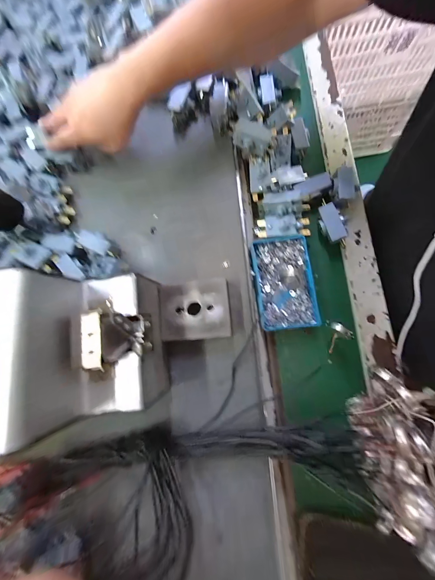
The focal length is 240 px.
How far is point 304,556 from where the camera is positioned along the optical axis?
28.8cm

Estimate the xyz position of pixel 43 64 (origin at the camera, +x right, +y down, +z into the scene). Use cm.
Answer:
(-26.4, -34.3, 34.6)

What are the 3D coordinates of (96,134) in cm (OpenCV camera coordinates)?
(-14.9, -19.3, 28.7)

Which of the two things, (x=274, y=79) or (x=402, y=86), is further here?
(x=402, y=86)

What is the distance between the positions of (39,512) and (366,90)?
1.142 meters

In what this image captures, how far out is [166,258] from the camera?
32.4 cm

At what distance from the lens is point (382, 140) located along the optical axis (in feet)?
3.106

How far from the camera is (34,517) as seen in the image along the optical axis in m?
0.274

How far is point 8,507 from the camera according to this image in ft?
0.791

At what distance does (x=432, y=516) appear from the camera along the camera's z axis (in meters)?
0.199

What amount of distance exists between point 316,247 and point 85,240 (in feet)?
1.014

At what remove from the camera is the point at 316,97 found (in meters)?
0.349

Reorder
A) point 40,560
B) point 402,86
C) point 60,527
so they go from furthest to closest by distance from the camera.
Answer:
point 402,86
point 60,527
point 40,560

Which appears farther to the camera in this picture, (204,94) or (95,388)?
(204,94)

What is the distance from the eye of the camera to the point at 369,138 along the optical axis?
0.938 metres

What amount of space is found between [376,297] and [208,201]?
0.830ft

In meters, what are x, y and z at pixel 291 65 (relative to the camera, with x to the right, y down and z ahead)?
(0.105, -0.321, 0.329)

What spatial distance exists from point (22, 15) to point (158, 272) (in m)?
0.500

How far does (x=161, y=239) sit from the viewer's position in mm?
327

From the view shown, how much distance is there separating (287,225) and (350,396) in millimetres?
221

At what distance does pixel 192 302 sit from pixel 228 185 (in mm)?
173

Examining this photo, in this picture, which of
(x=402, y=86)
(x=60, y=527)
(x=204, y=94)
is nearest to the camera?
(x=60, y=527)
